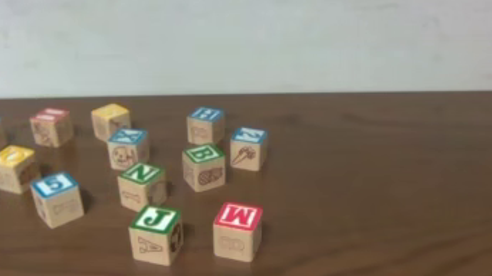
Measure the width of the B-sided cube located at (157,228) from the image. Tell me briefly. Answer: About 0.037 meters, judging by the image.
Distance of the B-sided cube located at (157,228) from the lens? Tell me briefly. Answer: Its depth is about 0.327 meters.
